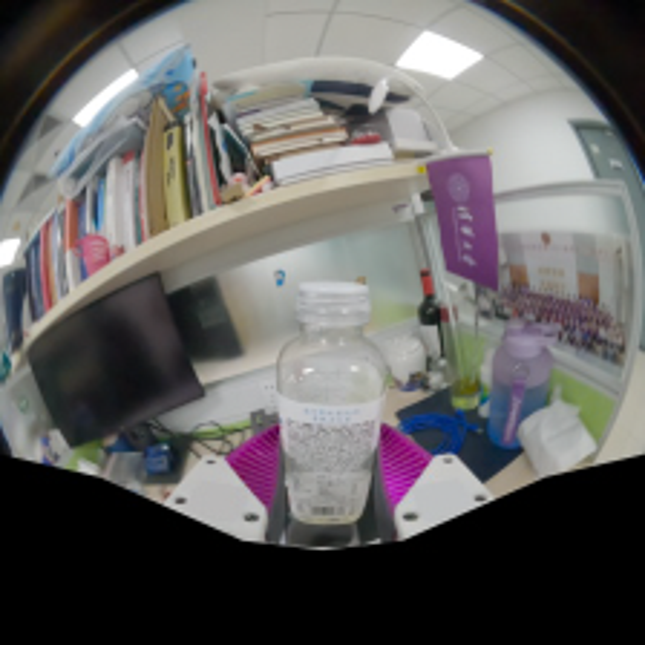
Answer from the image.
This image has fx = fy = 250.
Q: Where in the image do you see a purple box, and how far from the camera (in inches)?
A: not in frame
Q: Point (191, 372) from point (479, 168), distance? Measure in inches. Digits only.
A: 26.1
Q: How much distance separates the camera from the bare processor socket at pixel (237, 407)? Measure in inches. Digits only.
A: not in frame
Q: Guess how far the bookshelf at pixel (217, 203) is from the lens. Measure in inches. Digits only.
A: 11.7
